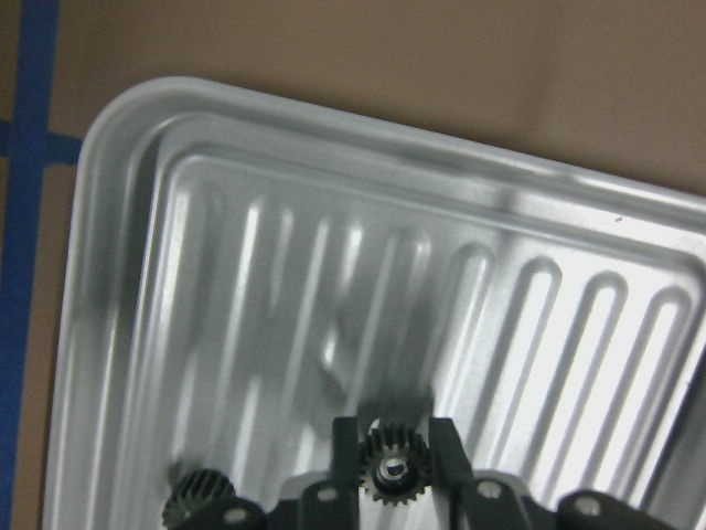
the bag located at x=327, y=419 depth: No bag in view
nearest pick (pixel x=532, y=510, the ribbed metal tray located at x=277, y=221): Pixel x=532, y=510
depth reading for pixel x=574, y=177: 0.141 meters
